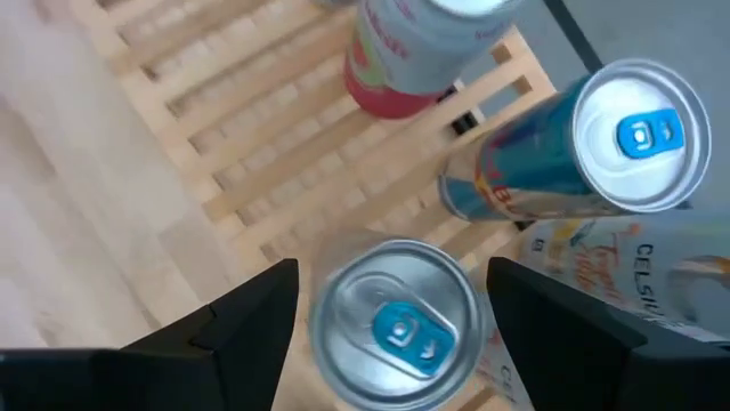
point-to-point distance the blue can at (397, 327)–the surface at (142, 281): 357 mm
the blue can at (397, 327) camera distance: 102 mm
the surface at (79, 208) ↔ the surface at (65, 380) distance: 419 mm
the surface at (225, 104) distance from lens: 232 mm
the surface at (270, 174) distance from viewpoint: 233 mm
